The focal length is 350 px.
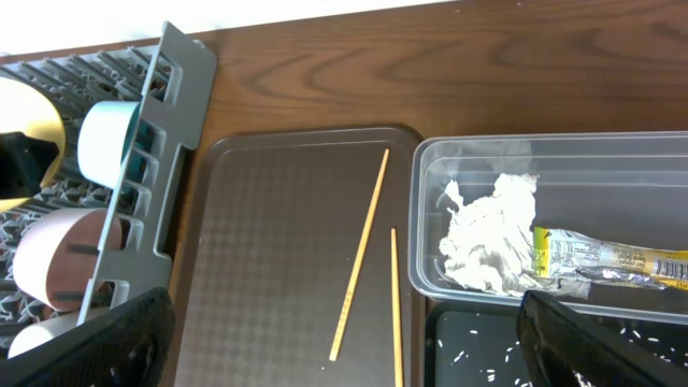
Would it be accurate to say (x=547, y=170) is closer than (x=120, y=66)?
Yes

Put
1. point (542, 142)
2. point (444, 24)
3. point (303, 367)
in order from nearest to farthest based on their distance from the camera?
point (542, 142), point (303, 367), point (444, 24)

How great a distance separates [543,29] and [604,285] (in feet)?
0.962

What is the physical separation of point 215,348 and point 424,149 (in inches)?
12.72

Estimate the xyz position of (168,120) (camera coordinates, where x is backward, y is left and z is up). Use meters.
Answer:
(-0.448, 0.223, 0.092)

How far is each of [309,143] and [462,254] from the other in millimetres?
227

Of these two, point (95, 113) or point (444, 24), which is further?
point (444, 24)

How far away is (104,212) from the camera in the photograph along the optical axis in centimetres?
40.2

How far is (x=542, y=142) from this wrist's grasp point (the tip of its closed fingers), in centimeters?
27.1

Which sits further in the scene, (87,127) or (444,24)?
(444,24)

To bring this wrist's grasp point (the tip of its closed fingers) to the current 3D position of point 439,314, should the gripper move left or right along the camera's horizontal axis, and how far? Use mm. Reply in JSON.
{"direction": "right", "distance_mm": 98}

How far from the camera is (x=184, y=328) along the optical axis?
16.50 inches

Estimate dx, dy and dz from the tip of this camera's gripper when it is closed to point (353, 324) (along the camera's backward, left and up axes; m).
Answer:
(-0.272, -0.013, -0.104)

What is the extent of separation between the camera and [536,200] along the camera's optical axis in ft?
1.162

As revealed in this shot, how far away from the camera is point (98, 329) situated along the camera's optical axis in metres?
0.069

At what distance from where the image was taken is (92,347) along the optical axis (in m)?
0.067

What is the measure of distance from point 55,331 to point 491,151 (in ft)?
1.508

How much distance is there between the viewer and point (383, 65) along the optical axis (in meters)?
0.454

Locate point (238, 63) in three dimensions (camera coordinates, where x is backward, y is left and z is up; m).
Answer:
(-0.524, 0.155, 0.193)

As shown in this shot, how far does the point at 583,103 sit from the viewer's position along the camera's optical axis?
1.219 ft

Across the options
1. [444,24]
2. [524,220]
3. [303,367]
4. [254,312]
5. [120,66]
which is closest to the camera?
[524,220]

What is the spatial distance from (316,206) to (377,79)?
184 mm

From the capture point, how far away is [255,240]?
16.84 inches

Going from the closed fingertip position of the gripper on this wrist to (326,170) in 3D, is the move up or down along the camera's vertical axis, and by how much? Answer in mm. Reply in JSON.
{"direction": "up", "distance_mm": 61}

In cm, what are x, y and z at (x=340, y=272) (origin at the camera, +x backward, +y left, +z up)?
(-38.7, 0.1, -8.9)

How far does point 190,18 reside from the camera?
0.545 meters

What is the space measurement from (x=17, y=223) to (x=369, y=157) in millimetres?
548
